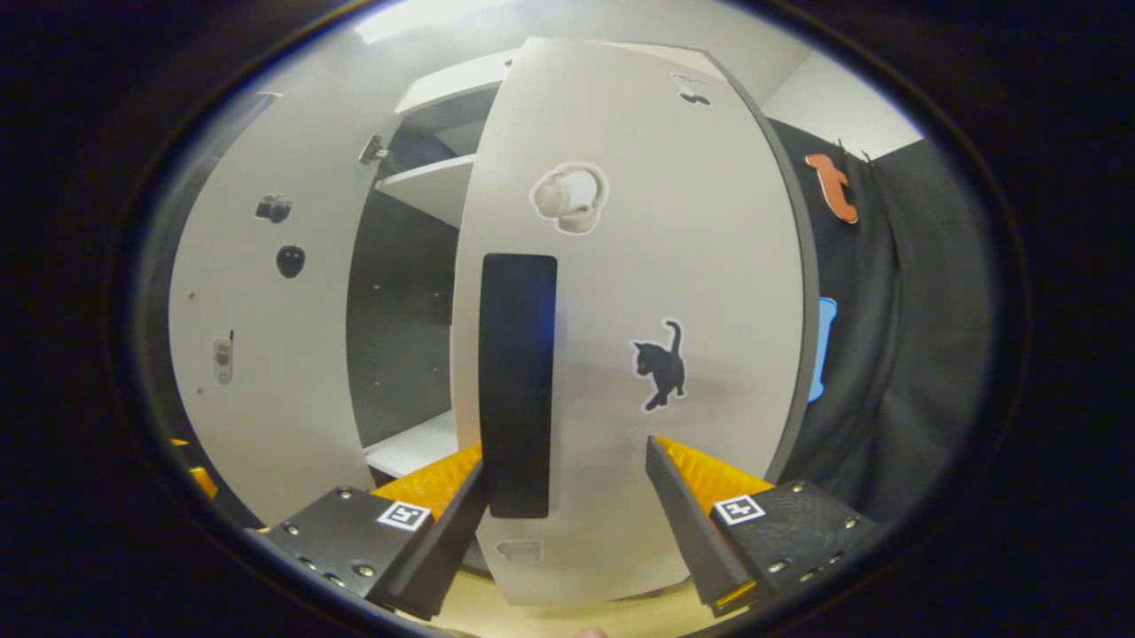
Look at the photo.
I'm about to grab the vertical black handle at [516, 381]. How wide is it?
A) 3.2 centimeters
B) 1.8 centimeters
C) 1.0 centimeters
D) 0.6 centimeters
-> A) 3.2 centimeters
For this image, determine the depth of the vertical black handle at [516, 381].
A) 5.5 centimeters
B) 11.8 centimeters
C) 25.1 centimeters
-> B) 11.8 centimeters
